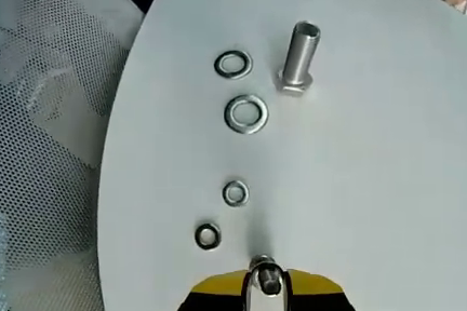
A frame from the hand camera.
> Suppose the threaded stud is dragged straight away from the small dark washer at pixel [208, 234]. Which way does it move in the camera's view, left or right?
right
> Coming at the threaded stud from the side opposite the small dark washer at pixel [208, 234]: is that the left or right in the camera image?
right
> Moving your eyes upward from the bottom of the picture, which do you hit first: the large silver washer at pixel [245, 113] or the threaded stud?
the large silver washer
